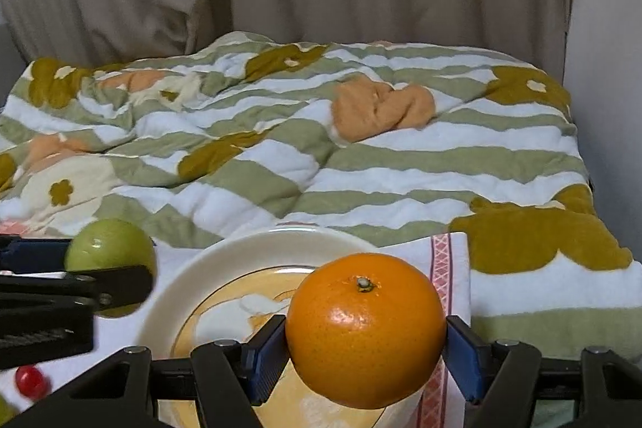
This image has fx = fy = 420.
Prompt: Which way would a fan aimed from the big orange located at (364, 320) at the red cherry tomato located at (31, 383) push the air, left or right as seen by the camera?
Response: Left.

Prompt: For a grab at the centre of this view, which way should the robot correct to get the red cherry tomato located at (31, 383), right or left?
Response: Left.

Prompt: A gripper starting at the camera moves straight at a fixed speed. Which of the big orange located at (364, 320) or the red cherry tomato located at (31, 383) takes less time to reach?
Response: The big orange.

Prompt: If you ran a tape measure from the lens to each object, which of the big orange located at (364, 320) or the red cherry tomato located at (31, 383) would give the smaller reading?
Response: The big orange.

